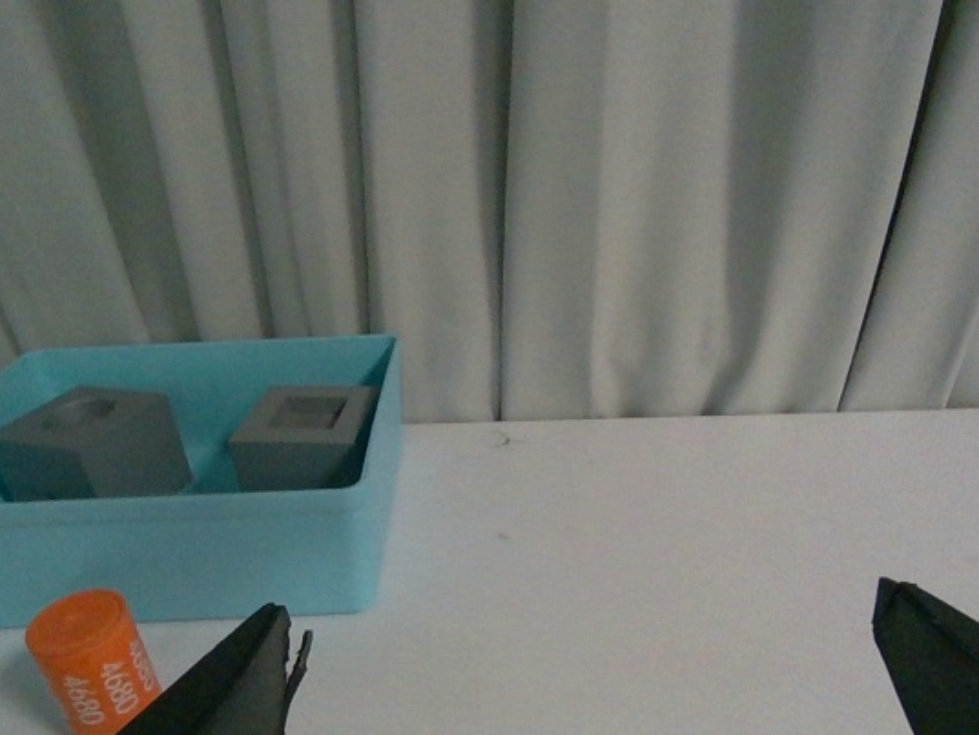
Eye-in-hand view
* **required lateral move for the cylinder:** Left.
* **camera depth of the cylinder:** 353 mm.
* **the cylinder vertical alignment error from the gripper axis, hand camera:** 202 mm down.
